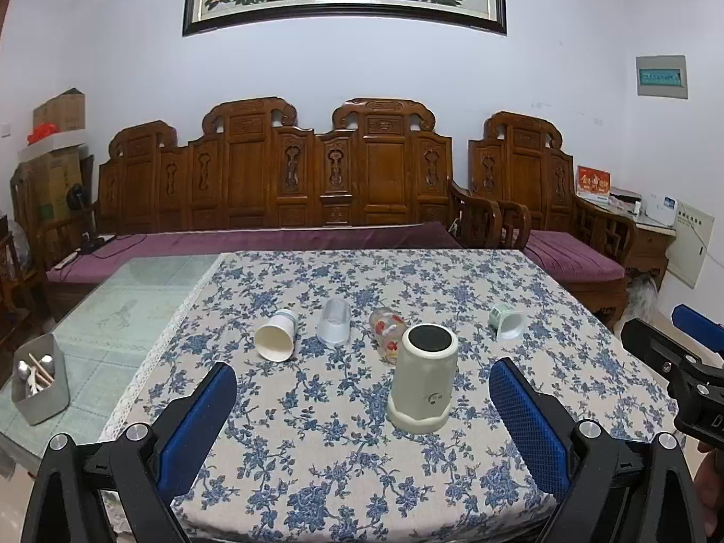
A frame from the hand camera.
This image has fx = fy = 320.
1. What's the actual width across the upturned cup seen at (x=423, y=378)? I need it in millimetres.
Roughly 75mm.
